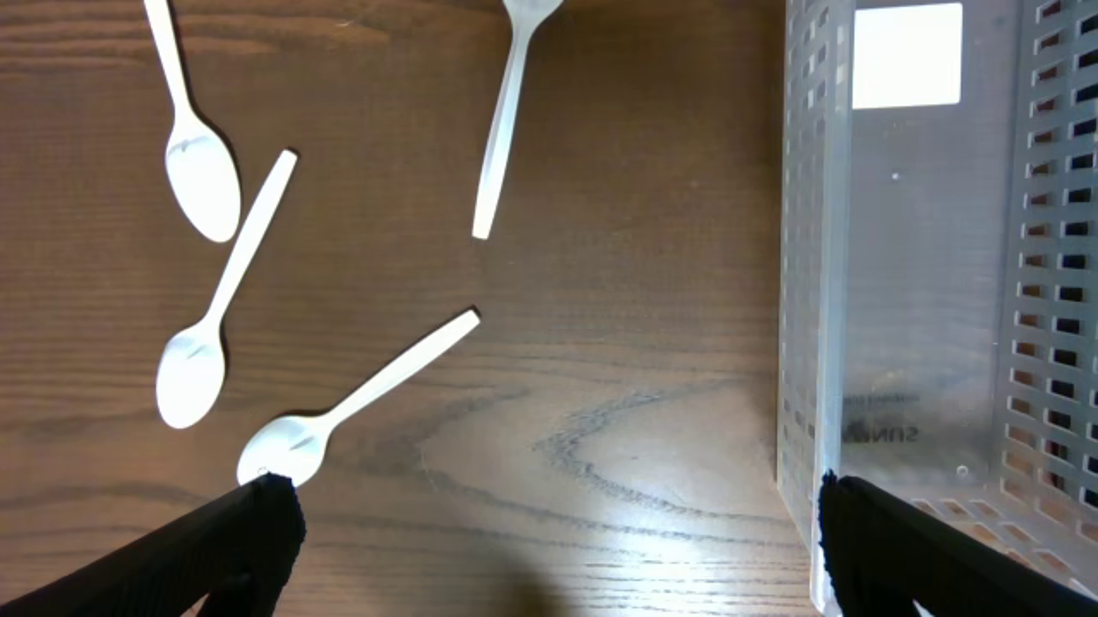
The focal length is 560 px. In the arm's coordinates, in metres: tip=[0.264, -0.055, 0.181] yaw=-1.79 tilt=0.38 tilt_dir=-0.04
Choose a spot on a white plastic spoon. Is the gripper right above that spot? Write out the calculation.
White plastic spoon: pixel (203, 179)
Going straight down, the gripper lands at: (576, 344)
Gap right in the image ≈ -0.199 m
Gap up in the image ≈ 0.084 m
Image right, in the arm's axes = (cos(yaw), sin(yaw)) = (cos(-1.79), sin(-1.79)) = (-0.217, -0.976)
Image up, in the arm's axes = (-sin(yaw), cos(yaw)) = (0.976, -0.217)
Move = gap right × image right + gap up × image up = -0.199 × (-0.217, -0.976) + 0.084 × (0.976, -0.217) = (0.125, 0.176) m
New position = tip + move = (0.264, -0.055) + (0.125, 0.176) = (0.389, 0.121) m
Length of the move = √(0.125² + 0.176²) = 0.216 m
Lined up (within 0.02 m)? 0.216 ≥ 0.02, so no
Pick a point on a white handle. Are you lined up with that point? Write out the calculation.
White handle: pixel (268, 197)
Going straight down, the gripper lands at: (576, 344)
Gap right in the image ≈ -0.163 m
Gap up in the image ≈ 0.074 m
Image right, in the arm's axes = (cos(yaw), sin(yaw)) = (cos(-1.79), sin(-1.79)) = (-0.217, -0.976)
Image up, in the arm's axes = (-sin(yaw), cos(yaw)) = (0.976, -0.217)
Move = gap right × image right + gap up × image up = -0.163 × (-0.217, -0.976) + 0.074 × (0.976, -0.217) = (0.108, 0.143) m
New position = tip + move = (0.264, -0.055) + (0.108, 0.143) = (0.372, 0.088) m
Length of the move = √(0.108² + 0.143²) = 0.179 m
Lined up (within 0.02 m)? 0.179 ≥ 0.02, so no
